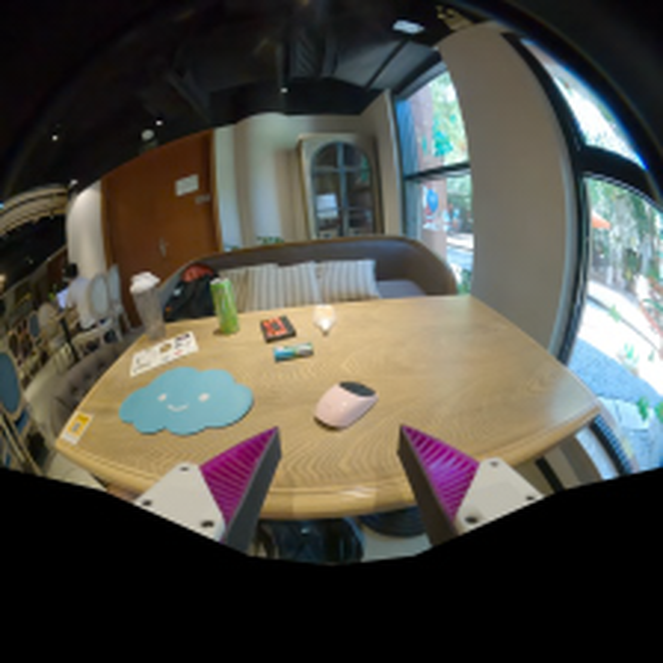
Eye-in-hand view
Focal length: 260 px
closest to lens, point 510,264 or point 158,315: point 158,315
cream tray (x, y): not in view
the mouse distance from lens: 1.2 ft
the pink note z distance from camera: no pink note visible
